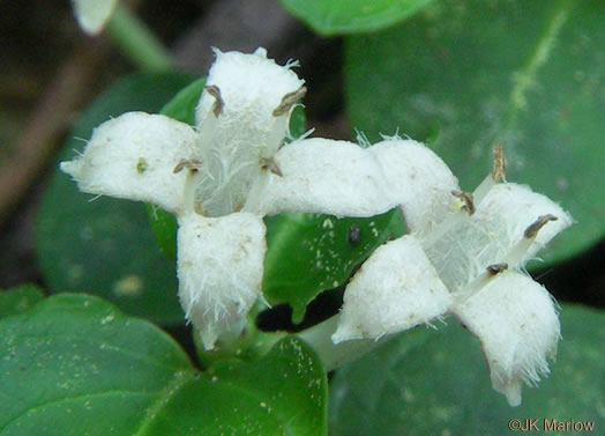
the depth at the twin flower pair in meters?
I'd estimate 0.055 m.
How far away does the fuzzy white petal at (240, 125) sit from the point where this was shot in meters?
That's 0.060 m.
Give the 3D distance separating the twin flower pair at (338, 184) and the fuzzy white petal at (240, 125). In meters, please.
Somewhere around 0.007 m.
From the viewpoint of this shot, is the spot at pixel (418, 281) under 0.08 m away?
Yep
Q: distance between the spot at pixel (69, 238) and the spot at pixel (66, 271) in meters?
I get 0.002 m.
